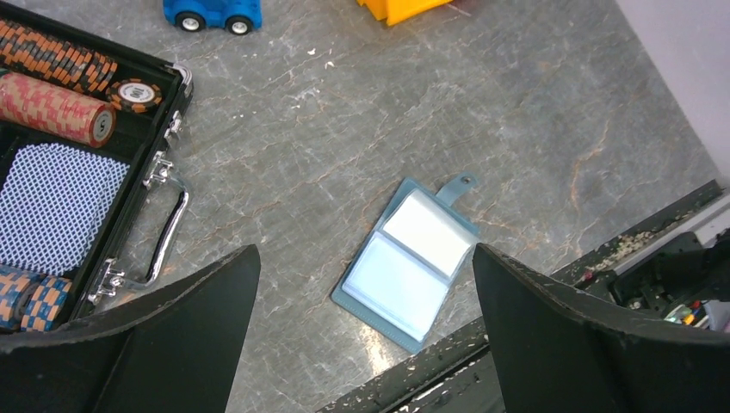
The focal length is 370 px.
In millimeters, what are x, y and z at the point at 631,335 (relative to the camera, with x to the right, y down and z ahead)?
(45, 22, 63)

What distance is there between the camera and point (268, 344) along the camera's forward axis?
328 mm

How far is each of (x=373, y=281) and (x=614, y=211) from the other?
37.3cm

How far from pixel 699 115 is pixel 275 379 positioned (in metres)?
0.78

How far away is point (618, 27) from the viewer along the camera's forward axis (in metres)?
0.65

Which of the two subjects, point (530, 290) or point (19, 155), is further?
point (19, 155)

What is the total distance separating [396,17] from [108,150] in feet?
1.11

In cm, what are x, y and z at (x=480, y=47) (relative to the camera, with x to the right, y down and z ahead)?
(15.4, -22.5, 52.1)

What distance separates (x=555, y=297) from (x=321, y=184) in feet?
1.03

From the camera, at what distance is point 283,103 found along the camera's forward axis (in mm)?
400

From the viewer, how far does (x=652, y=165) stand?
0.57 m

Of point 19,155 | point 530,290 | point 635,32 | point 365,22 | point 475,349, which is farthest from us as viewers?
point 635,32

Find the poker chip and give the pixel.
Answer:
(134, 94)

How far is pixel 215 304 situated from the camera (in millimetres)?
106

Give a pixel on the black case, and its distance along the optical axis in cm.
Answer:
(128, 216), 29.4 cm

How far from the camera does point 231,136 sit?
371 millimetres

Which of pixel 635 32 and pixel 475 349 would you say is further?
pixel 635 32

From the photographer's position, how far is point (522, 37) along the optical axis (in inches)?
21.94

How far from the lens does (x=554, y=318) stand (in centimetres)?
8.5
